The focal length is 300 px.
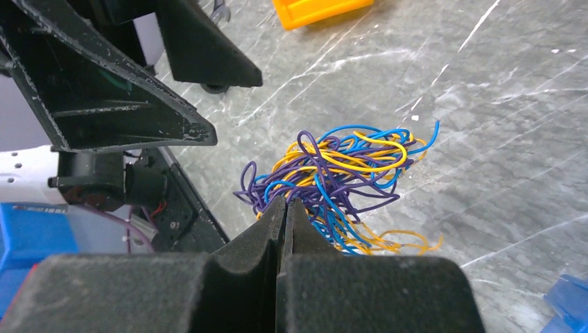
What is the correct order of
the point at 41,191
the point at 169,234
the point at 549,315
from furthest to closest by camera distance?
the point at 169,234 > the point at 41,191 > the point at 549,315

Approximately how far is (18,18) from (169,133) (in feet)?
0.251

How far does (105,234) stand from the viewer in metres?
0.566

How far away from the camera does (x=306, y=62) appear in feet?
1.301

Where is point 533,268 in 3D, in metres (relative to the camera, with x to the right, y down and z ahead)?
(0.179, 0.079, 0.228)

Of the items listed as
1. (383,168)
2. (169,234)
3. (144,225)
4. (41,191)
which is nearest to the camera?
(383,168)

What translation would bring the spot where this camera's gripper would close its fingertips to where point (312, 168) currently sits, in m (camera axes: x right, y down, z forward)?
(0.013, -0.017, 0.020)

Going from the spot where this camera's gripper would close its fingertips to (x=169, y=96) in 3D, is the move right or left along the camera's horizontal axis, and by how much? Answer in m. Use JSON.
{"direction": "left", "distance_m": 0.060}

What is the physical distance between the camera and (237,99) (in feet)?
1.488

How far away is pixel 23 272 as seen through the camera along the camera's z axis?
53.5 cm

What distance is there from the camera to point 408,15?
33.2 centimetres

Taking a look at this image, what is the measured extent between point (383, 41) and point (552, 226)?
241mm

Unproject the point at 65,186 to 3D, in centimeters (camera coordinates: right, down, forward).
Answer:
(-27.8, 2.5, 35.4)

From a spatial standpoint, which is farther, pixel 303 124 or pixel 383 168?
pixel 303 124

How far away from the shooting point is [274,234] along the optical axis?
0.308 feet

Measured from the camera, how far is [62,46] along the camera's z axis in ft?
0.465

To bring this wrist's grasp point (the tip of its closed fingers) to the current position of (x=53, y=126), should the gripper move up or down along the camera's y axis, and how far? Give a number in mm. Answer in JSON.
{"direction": "up", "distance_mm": 38}

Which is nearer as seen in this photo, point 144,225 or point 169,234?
point 169,234

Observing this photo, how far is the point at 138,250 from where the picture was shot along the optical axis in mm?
497

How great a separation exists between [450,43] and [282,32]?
0.232 m

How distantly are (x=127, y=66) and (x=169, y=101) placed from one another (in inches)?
0.94

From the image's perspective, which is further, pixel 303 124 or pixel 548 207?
pixel 303 124

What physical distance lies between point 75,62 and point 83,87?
13mm

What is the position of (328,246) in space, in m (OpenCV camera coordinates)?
(0.008, 0.022, 0.083)

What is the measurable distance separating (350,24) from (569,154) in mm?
263

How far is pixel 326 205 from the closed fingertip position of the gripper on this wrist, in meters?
0.031

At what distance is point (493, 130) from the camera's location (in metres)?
0.263
